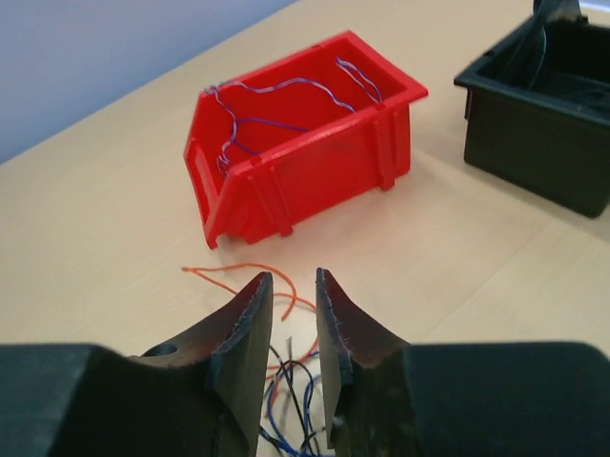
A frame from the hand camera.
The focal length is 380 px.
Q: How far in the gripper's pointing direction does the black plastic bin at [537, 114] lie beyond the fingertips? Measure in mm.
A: Approx. 116 millimeters
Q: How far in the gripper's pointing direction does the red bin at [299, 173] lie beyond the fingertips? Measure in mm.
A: Approx. 115 millimeters
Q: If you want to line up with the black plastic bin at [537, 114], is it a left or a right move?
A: Right
